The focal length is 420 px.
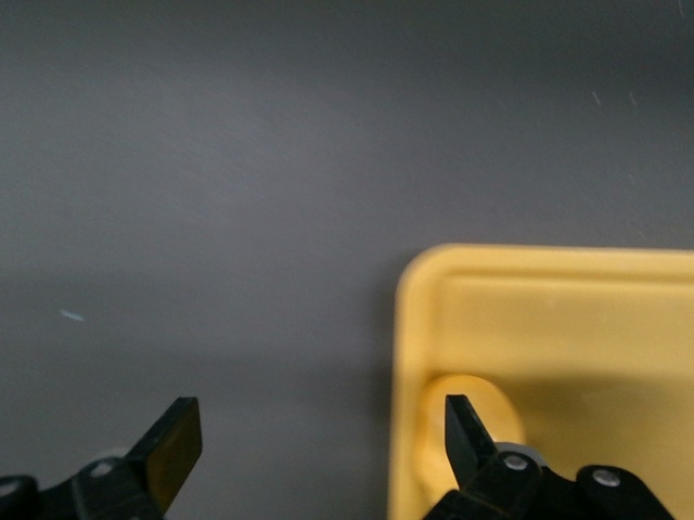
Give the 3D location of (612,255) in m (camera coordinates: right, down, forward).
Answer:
(0.163, -0.006, 0.259)

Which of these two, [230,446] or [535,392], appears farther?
[230,446]

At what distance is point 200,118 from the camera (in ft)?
0.985

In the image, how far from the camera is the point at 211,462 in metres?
0.326

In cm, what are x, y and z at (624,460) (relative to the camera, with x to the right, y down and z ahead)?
(19.5, 14.0, 29.6)

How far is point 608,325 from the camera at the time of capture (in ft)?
0.947

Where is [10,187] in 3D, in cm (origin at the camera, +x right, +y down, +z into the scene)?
(-25.8, -5.8, 31.6)

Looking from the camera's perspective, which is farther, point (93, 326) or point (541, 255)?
point (93, 326)

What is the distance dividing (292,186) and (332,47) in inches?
3.93

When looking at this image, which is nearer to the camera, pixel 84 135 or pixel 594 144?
pixel 594 144

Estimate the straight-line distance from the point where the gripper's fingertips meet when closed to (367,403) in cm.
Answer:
15.5

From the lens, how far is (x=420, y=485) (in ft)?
0.942

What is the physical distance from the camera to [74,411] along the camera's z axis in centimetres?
33.1

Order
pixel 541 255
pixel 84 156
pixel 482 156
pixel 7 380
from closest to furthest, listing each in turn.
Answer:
pixel 541 255 < pixel 482 156 < pixel 84 156 < pixel 7 380

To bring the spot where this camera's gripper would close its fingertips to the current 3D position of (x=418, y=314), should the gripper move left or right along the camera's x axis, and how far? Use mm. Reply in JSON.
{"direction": "right", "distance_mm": 54}

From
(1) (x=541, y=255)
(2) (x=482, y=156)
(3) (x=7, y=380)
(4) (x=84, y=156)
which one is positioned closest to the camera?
(1) (x=541, y=255)

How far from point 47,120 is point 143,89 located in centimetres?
7.8

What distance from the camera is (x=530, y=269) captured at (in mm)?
268

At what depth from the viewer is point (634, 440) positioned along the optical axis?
0.294 metres

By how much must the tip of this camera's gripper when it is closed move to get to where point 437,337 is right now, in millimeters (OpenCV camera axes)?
(72, -11, 134)

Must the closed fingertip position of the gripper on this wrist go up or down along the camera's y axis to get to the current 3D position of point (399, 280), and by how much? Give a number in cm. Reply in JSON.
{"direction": "up", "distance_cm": 5.1}

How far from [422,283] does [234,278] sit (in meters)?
0.137

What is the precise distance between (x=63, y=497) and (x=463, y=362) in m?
0.248

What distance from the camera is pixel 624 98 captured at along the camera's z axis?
0.277 m

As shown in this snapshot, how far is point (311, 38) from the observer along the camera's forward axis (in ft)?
0.949

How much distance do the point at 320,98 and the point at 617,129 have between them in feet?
0.664

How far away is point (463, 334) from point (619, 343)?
0.352 feet
